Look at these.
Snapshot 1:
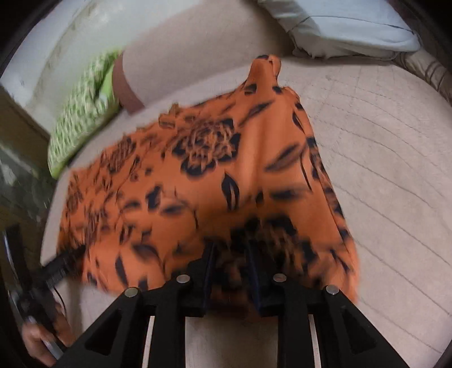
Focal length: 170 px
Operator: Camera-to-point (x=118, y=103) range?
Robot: ~41.0 centimetres
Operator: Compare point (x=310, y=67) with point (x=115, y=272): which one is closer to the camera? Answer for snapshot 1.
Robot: Point (x=115, y=272)
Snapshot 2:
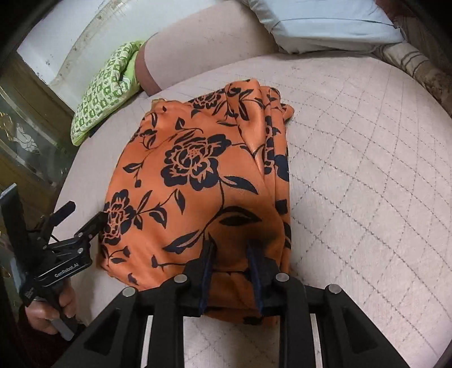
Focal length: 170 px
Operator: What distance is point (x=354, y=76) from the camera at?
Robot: ~18.5 centimetres
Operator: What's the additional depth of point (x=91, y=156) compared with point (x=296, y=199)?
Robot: ~30.9 centimetres
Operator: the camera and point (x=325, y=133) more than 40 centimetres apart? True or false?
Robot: False
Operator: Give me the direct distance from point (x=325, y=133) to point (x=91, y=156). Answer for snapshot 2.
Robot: ~67.3 centimetres
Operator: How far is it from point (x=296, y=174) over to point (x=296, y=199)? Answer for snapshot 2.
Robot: ~2.8 centimetres
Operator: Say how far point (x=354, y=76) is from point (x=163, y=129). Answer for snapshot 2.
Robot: ~34.1 centimetres
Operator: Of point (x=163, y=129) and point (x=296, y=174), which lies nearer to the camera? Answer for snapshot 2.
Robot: Point (x=296, y=174)
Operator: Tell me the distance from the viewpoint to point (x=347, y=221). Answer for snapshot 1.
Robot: ~11.1 centimetres
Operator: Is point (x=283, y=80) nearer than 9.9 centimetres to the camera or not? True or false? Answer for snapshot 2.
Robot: False
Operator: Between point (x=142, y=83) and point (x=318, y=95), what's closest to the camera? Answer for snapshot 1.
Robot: Point (x=318, y=95)
